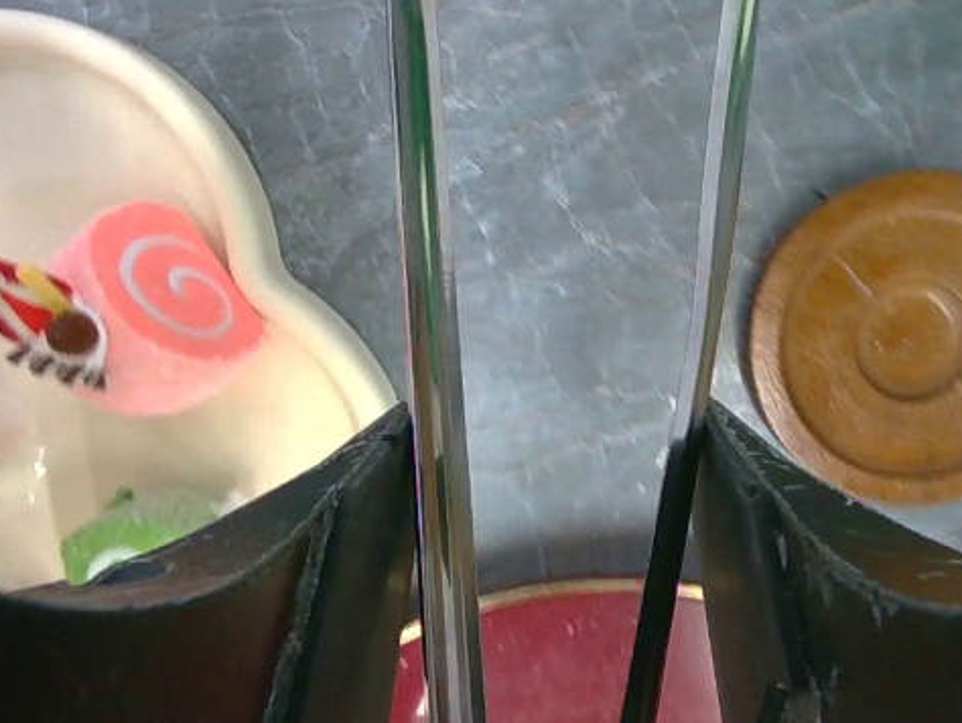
To be level with the cream plate at <319, 327>, the gripper must still advance eighty-one millimetres.
The left/right gap between the gripper fingers and the cream plate at <319, 327> measures seventy-six millimetres to the left.
To reach the pink swirl cake at <159, 301>, the hand has to go left.
The depth of the pink swirl cake at <159, 301> is two hundred twenty-three millimetres.
